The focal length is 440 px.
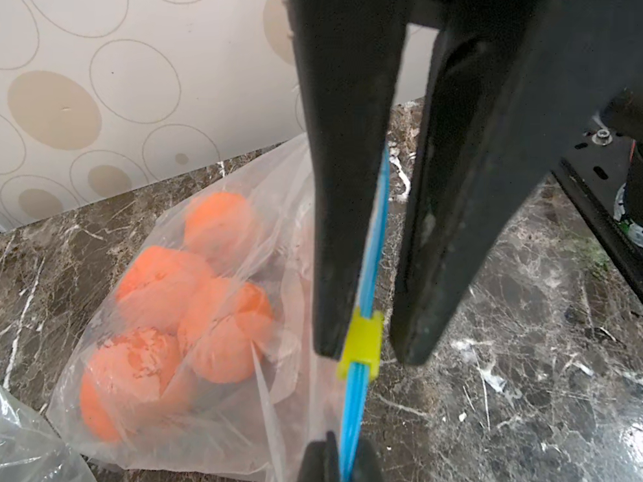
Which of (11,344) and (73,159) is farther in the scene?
(73,159)

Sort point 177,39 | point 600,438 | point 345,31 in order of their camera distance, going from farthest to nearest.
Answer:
point 177,39
point 600,438
point 345,31

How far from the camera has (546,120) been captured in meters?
0.06

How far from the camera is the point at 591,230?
33.1cm

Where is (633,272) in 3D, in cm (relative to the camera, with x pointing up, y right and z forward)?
(-2.0, 21.7, 29.6)

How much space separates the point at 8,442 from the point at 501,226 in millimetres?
364

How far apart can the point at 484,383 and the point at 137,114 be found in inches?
19.87

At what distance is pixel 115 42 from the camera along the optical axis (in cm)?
50.0

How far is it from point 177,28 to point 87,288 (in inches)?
11.27

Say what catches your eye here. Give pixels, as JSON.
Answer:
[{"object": "clear zip-top bag", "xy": [139, 424]}]

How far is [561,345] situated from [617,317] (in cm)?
4.2

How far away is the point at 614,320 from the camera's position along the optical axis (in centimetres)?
28.1

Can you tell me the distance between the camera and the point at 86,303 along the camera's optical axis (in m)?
0.45

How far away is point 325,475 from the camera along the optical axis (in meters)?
0.08

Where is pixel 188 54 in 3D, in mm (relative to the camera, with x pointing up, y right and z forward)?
(211, -158, 516)

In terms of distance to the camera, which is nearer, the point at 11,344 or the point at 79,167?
the point at 11,344

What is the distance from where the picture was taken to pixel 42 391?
15.58 inches

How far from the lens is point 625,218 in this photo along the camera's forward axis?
30.6 cm
